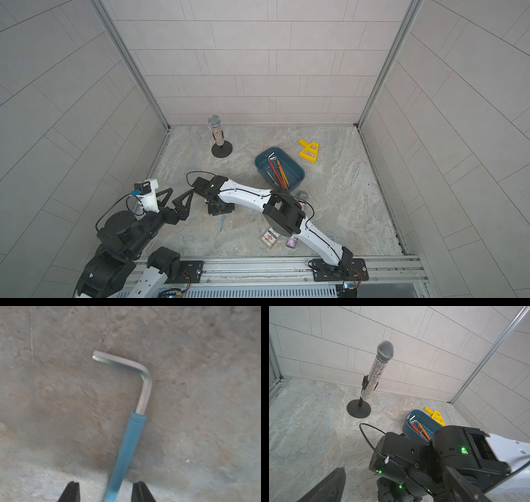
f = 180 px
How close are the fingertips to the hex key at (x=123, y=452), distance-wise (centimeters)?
2 centimetres
